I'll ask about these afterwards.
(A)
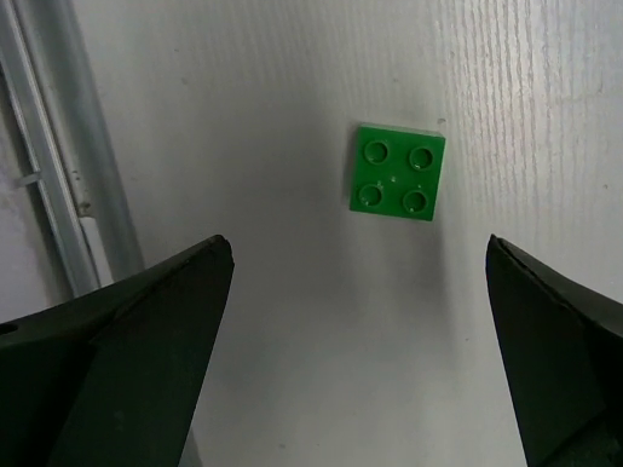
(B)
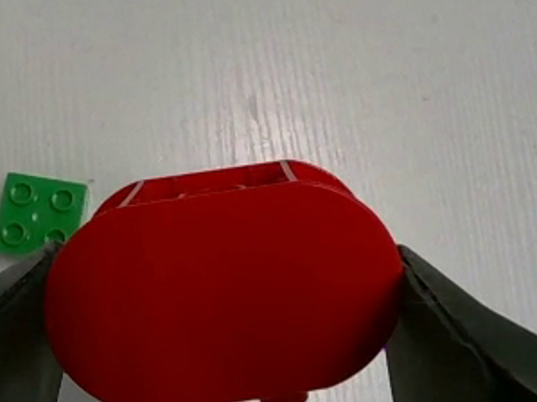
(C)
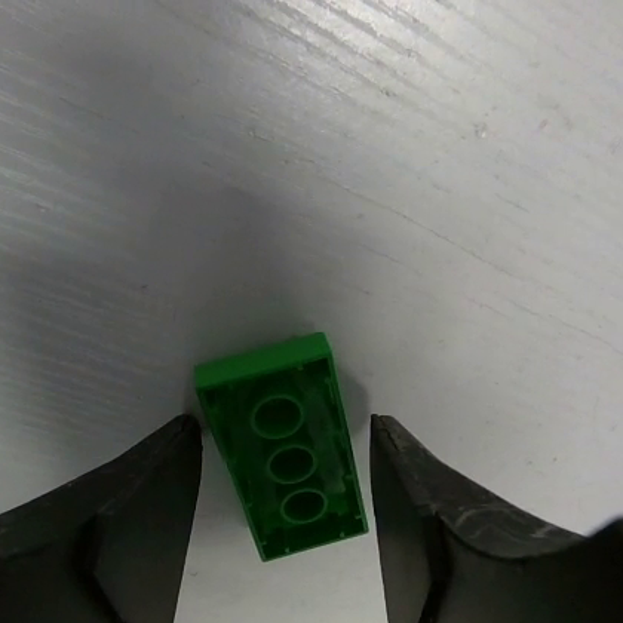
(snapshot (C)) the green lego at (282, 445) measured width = 32 millimetres
